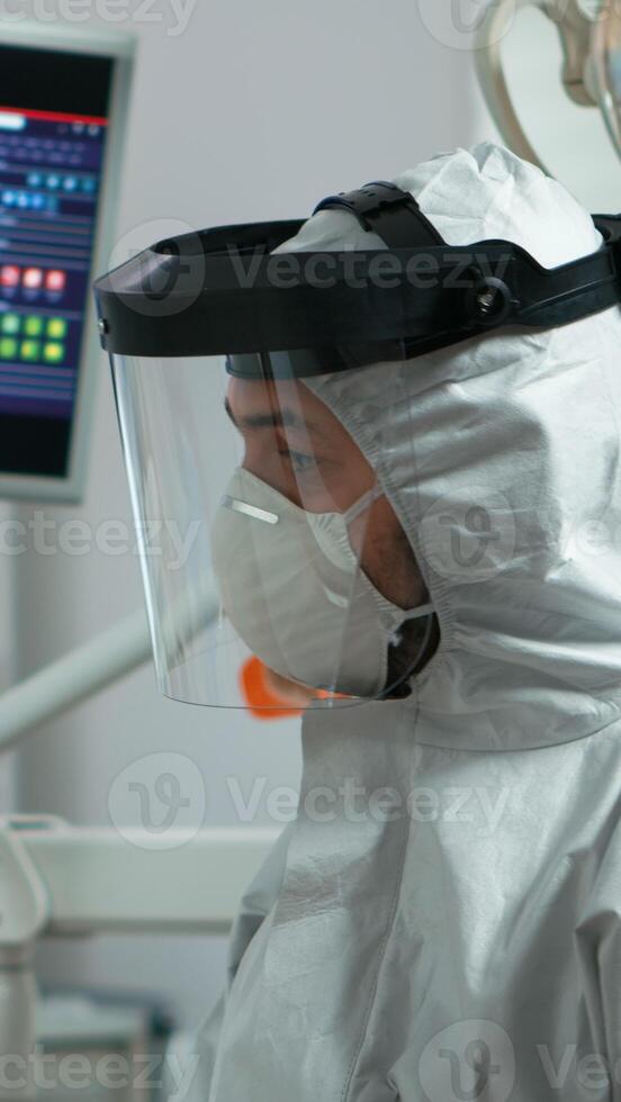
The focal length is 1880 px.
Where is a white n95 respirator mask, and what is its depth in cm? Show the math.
Location: (302, 589)
Opposite edges: (227, 486), (380, 693)
Apparent size = √((380 − 227)² + (693 − 486)²) = 257 px
True size ≈ 13.6 cm
Distance = focal length × true size ÷ apparent size = 1880 × 13.6 ÷ 257 = 99.5 cm
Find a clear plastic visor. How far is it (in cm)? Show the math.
Location: (257, 538)
Opposite edges: (182, 359), (324, 706)
Apparent size = √((324 − 182)² + (706 − 359)²) = 375 px
True size ≈ 19.9 cm
Distance = focal length × true size ÷ apparent size = 1880 × 19.9 ÷ 375 = 99.8 cm
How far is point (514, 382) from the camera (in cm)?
92.7
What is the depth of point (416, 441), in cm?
93.9
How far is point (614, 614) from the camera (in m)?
0.952
